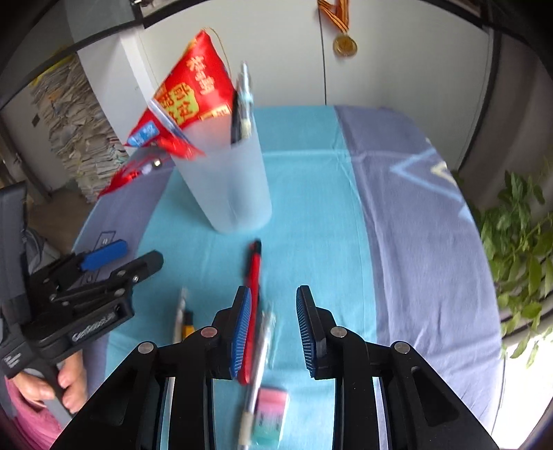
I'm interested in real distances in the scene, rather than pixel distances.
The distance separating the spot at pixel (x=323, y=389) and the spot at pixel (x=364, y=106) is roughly 65.5 cm.
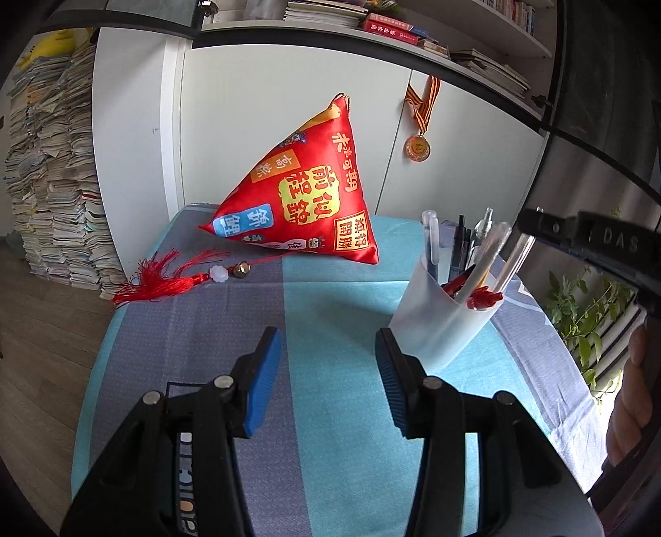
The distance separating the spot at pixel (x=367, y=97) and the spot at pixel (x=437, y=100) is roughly 17.8 cm.
